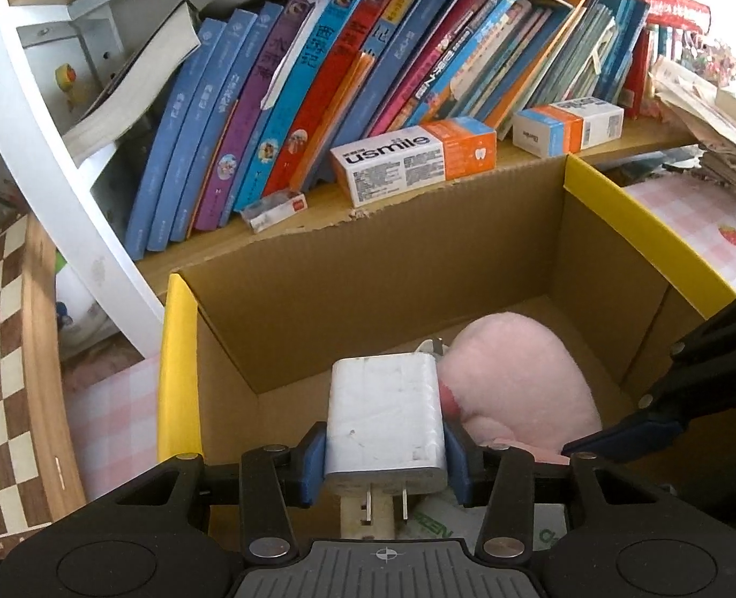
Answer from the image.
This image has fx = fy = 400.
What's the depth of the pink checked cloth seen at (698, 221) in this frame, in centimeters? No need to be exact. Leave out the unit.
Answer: 32
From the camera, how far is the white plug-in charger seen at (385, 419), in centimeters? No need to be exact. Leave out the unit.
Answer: 13
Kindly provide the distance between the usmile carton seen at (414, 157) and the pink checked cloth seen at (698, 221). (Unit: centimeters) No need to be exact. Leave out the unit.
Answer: 32
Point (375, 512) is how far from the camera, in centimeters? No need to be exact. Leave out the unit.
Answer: 13
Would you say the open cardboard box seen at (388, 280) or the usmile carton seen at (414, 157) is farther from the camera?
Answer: usmile carton
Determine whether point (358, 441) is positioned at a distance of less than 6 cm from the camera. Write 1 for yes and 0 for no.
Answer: 0
